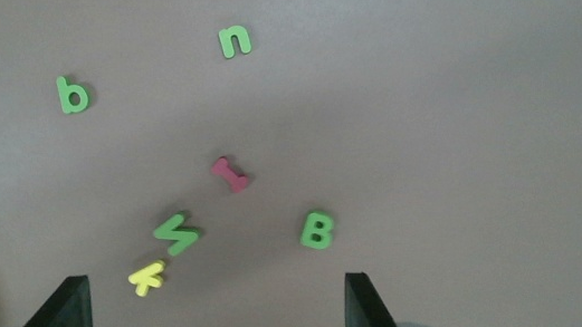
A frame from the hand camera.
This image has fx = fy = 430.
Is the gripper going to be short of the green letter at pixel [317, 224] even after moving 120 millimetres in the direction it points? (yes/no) yes
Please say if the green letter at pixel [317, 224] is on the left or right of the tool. right
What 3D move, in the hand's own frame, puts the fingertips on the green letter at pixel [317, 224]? right by 75 millimetres, down by 55 millimetres, forward by 212 millimetres
